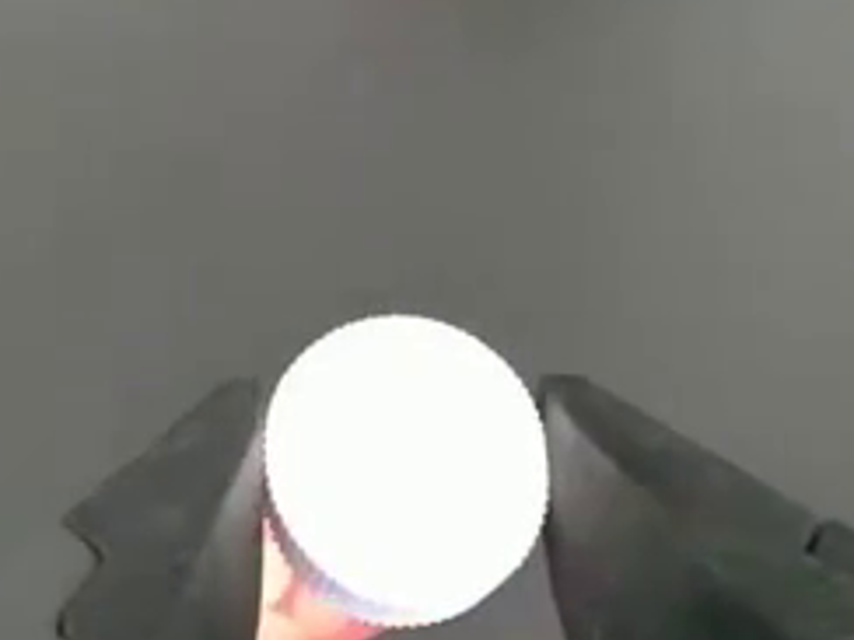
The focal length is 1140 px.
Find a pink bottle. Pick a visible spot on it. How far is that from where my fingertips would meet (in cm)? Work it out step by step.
Where the fingertips would meet: at (395, 420), depth: about 10.9 cm
Pink bottle: at (393, 484), depth: about 9.9 cm
Forward = object depth - fingertip depth = 9.9 - 10.9 = -1.0 cm
Right of the fingertips: about -0.1 cm
Down from the fingertips: about 0.4 cm
Total distance = sqrt(forward^2 + right^2 + down^2) = sqrt((-1.0)^2 + (-0.1)^2 + 0.4^2) = 1.1 cm
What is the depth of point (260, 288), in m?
0.281
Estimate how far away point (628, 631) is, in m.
0.081
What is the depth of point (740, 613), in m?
0.065
